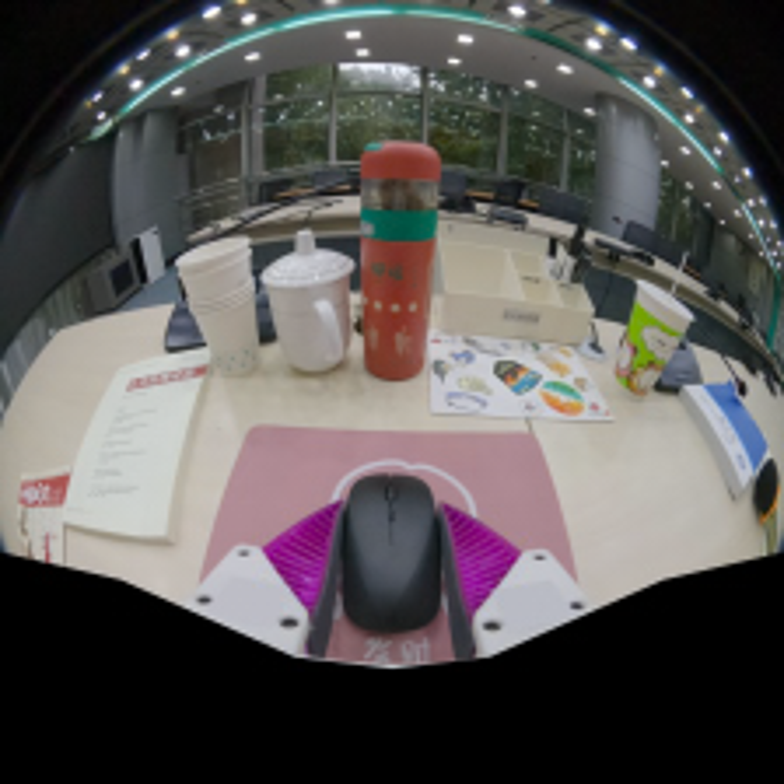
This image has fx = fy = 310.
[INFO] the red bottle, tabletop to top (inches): 8.5
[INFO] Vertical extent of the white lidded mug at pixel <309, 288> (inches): 4.9
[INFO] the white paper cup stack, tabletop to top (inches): 5.6
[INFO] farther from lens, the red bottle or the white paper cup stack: white paper cup stack
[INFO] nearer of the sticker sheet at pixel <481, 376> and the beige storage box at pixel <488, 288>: sticker sheet
